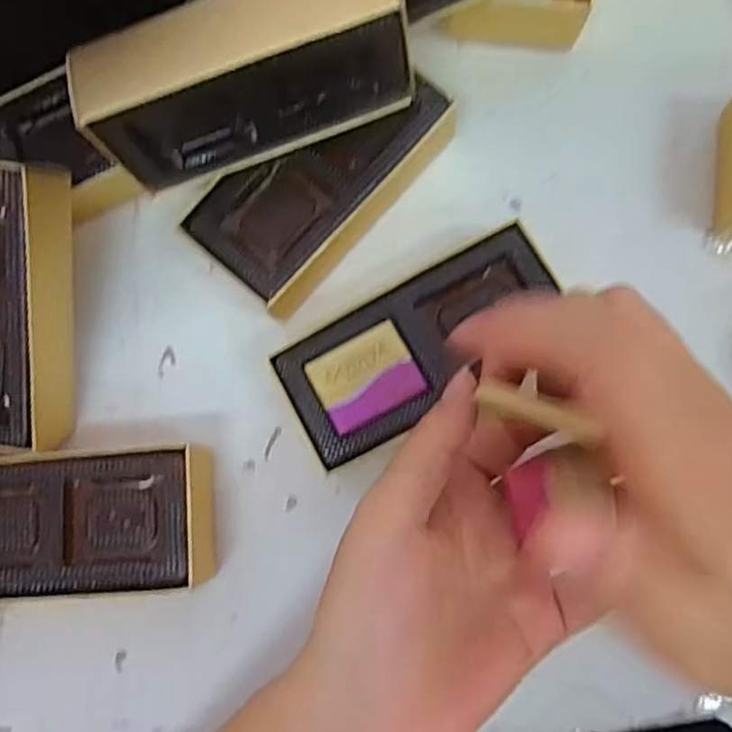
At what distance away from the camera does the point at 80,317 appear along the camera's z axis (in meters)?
0.293

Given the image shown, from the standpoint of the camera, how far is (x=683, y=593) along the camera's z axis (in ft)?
0.465

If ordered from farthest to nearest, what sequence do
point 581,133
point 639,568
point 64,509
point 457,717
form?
point 581,133
point 64,509
point 457,717
point 639,568

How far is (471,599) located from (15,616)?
0.680ft

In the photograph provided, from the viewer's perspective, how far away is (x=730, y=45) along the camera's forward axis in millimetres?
283

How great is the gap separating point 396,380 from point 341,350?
0.080 ft

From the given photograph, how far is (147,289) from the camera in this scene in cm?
29.6

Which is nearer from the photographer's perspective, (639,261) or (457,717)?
(457,717)

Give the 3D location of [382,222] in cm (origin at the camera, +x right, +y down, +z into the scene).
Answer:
(0.7, -6.4, 28.8)

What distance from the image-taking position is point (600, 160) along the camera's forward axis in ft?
0.936

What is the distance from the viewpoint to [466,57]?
0.297m

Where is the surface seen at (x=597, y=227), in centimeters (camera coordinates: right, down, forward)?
(10.0, -6.0, 28.3)

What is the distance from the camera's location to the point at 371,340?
254 mm

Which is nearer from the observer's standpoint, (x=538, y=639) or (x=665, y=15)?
(x=538, y=639)

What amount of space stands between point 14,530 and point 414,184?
0.223 metres

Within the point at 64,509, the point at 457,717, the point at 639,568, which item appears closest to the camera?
the point at 639,568

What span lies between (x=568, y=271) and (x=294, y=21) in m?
0.150

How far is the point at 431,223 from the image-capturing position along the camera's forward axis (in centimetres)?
28.7

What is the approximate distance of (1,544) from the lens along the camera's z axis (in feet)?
0.853

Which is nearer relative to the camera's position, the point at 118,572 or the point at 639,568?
the point at 639,568

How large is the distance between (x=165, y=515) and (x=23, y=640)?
95 millimetres

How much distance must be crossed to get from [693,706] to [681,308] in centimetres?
15.5

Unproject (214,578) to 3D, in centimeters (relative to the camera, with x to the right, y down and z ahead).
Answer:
(-6.6, 9.1, 27.8)
